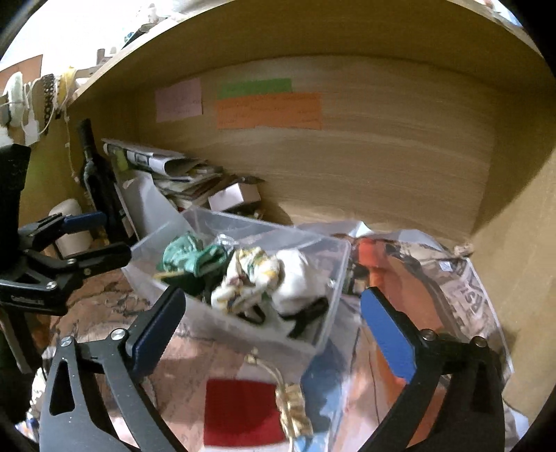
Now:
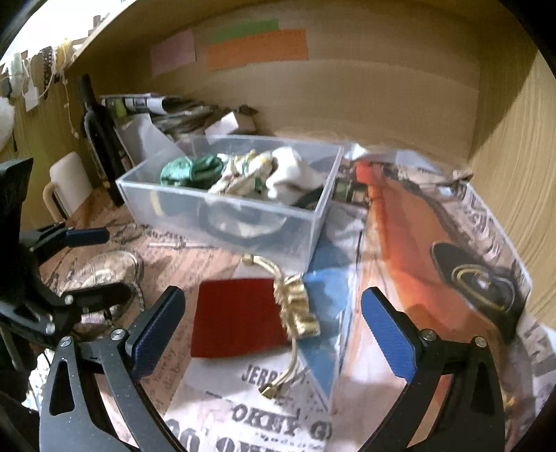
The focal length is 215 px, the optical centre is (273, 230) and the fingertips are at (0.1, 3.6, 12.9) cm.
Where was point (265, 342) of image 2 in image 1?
[266, 439]
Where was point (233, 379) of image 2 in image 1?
out of view
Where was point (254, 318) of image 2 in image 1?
[257, 419]
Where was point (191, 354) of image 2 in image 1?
[203, 443]
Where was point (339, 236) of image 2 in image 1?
[337, 335]
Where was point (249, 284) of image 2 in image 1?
[252, 387]
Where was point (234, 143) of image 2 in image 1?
[239, 223]
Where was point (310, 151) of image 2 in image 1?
[317, 243]
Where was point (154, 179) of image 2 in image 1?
[157, 261]
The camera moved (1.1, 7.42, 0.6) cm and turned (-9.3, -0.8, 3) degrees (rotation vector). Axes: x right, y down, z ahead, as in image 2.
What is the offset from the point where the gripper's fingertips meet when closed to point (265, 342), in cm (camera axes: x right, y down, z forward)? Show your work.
In image 1: (266, 439)
Lens distortion: too large to triangulate
Depth by eye ≈ 13.6 cm
Right of the camera ≈ -0.6 cm
Down from the camera ≈ 7.9 cm
Offset = (right, down, depth) − fingertips = (-0.6, 7.9, 13.6) − (0.1, 3.6, 12.9) = (-0.7, 4.3, 0.7) cm
If I closed now, would that point be between the fingertips? no
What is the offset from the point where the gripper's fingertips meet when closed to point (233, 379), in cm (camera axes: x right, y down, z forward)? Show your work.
In image 1: out of view, so can't triangulate
Depth by eye ≈ 12.2 cm
Right of the camera ≈ -2.8 cm
Down from the camera ≈ 10.4 cm
Offset = (right, down, depth) − fingertips = (-2.8, 10.4, 12.2) − (0.1, 3.6, 12.9) = (-2.9, 6.8, -0.7) cm
If I closed now, would that point be between the fingertips? no
